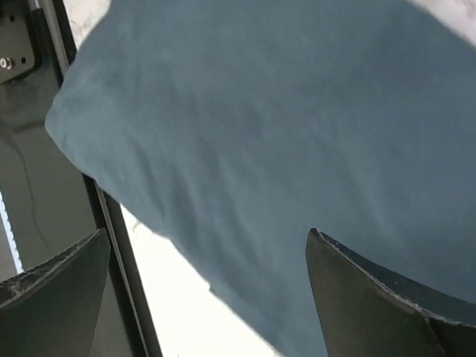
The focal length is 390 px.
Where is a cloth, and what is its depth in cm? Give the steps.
Position in the image: (255, 98)
Endpoints: (203, 274), (430, 16)
Size in the image = sqrt((430 - 203)^2 + (274 - 16)^2) = 344 px
True size: about 22.4 cm
Depth = focal length * true size / size in the image = 390 * 22.4 / 344 = 25.4 cm
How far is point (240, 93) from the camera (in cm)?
27.1
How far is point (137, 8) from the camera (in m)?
0.298
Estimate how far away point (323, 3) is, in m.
0.238
